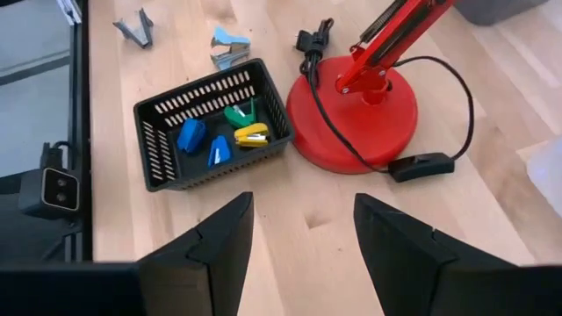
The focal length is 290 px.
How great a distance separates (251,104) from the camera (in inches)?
13.56

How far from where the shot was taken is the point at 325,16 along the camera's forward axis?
0.41m

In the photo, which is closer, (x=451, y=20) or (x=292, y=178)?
(x=292, y=178)

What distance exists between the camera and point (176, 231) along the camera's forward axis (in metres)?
0.31

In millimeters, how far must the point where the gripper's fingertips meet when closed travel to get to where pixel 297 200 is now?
202

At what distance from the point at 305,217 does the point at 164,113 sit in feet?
0.66

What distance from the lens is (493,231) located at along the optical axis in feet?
0.90

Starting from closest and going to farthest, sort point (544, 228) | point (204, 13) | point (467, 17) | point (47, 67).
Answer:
point (544, 228) → point (467, 17) → point (204, 13) → point (47, 67)

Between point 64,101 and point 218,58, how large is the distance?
4.708ft

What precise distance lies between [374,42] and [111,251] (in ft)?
1.12

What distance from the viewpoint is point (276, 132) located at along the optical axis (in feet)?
1.11

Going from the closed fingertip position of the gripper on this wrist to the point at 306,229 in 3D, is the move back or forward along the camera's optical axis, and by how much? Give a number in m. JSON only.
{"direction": "forward", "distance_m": 0.187}

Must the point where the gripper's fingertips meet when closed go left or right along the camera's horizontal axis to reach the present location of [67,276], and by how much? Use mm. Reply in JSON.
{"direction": "left", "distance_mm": 35}

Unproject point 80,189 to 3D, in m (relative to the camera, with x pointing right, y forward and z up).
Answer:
(-0.235, 0.333, -0.037)

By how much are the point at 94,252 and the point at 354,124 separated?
1.050ft

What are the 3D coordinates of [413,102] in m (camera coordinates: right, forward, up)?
(0.146, 0.311, 0.061)

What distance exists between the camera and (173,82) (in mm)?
396

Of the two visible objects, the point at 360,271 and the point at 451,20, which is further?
the point at 451,20

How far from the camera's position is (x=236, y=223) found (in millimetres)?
78

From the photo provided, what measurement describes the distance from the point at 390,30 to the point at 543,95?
235 millimetres

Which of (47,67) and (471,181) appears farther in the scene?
(47,67)

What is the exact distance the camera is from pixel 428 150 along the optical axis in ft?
1.03

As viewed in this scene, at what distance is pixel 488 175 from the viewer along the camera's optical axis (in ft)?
0.97

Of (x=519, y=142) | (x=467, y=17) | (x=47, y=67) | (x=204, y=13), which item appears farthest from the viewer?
(x=47, y=67)

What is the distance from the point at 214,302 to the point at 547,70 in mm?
449

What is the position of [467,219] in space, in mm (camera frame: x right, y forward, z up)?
(186, 281, -62)

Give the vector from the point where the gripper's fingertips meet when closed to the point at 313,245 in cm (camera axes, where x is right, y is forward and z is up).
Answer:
(2.4, 17.9, -7.0)
